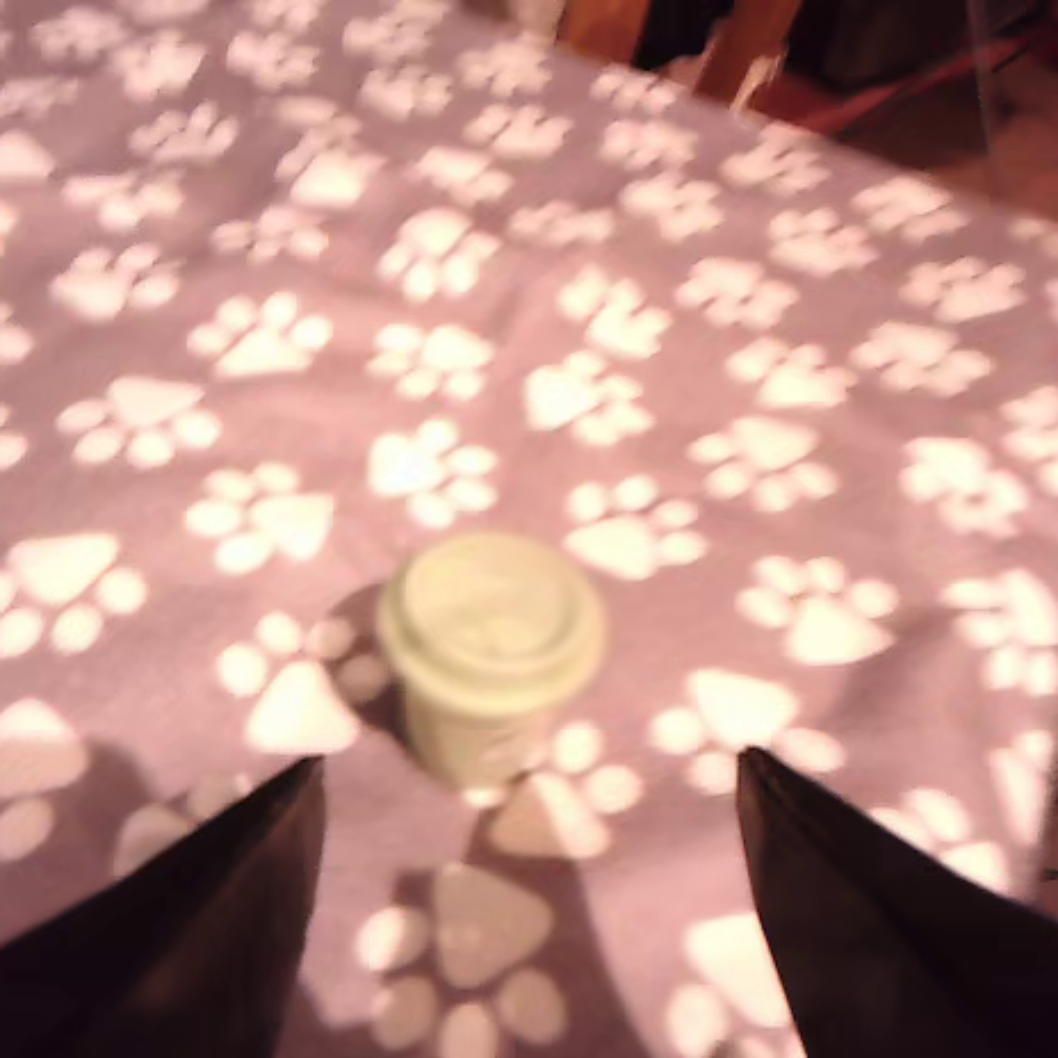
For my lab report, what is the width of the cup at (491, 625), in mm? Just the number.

33

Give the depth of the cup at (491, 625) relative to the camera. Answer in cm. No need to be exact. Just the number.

16

